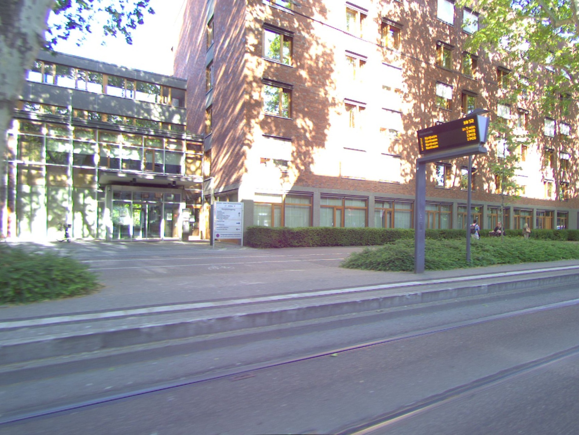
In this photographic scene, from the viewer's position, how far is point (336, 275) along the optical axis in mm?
8067

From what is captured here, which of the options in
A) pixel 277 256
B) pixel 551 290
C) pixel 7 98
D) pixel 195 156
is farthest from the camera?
pixel 195 156

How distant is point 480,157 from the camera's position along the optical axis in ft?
100.0

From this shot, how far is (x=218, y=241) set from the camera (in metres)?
20.2

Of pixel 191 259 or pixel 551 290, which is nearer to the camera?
pixel 551 290

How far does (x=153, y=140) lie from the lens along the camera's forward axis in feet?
82.8

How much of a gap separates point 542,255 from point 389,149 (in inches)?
541

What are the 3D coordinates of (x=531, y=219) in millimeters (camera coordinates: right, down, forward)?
(23874, 193, 34662)

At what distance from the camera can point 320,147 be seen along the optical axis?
2209 centimetres

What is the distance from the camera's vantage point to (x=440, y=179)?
28304mm

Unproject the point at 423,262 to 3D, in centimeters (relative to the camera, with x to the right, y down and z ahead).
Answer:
(378, 121, 997)

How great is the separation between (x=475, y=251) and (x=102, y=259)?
1266cm

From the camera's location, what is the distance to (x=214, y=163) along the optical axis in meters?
23.8

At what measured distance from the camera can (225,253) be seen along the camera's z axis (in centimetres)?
1497

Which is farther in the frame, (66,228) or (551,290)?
(66,228)

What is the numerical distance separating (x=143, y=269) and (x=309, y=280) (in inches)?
216

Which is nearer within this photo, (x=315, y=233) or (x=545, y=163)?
(x=315, y=233)

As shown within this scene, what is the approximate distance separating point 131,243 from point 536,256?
18.1 metres

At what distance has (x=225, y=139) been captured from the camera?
21793 mm

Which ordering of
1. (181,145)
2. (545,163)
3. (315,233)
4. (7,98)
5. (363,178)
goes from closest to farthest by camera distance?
1. (7,98)
2. (315,233)
3. (363,178)
4. (181,145)
5. (545,163)

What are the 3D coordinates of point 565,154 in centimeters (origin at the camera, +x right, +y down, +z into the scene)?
(3002, -661, 3821)

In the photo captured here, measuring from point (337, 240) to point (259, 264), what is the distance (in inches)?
370

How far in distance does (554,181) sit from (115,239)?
136 ft
